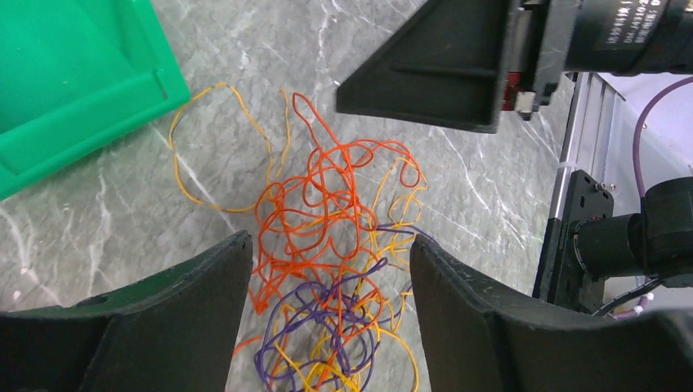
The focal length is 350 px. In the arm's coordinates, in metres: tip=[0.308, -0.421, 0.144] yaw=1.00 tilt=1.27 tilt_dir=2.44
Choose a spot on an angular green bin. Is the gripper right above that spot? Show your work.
Angular green bin: at (92, 81)
Spot straight below the gripper: (269, 276)
Gap right in the image ≈ -0.135 m
Gap up in the image ≈ 0.120 m
Image right, in the arm's axes = (cos(yaw), sin(yaw)) = (cos(1.00), sin(1.00)) = (0.540, 0.841)
Image up, in the arm's axes = (-sin(yaw), cos(yaw)) = (-0.841, 0.540)
Move = gap right × image right + gap up × image up = -0.135 × (0.540, 0.841) + 0.120 × (-0.841, 0.540) = (-0.174, -0.049) m
Goal = tip + move = (0.308, -0.421) + (-0.174, -0.049) = (0.134, -0.470) m
Length of the move = √((-0.174)² + (-0.049)²) = 0.181 m
Lined up (within 0.02 m)? 0.181 ≥ 0.02, so no
